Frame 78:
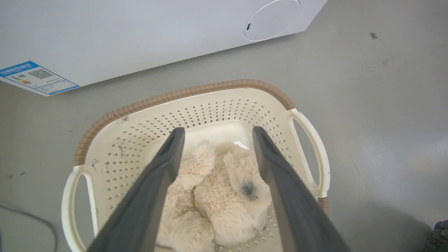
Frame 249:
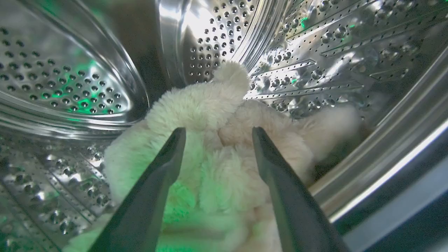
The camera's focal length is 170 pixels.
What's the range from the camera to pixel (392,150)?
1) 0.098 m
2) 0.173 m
1) 0.098 m

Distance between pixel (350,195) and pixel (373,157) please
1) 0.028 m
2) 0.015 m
1) 0.028 m

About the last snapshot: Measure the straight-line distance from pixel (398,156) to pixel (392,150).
0.005 m.

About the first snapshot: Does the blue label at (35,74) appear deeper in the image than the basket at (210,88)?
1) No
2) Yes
2) Yes

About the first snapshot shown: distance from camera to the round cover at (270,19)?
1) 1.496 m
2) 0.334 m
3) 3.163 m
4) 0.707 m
2) 0.334 m

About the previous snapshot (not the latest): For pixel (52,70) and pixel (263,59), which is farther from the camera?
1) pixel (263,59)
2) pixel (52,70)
1) pixel (263,59)

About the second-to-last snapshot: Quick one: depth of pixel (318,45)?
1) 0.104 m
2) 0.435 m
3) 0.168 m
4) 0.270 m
2) 0.435 m

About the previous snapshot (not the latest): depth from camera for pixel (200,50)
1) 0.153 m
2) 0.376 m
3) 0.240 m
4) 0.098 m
2) 0.376 m

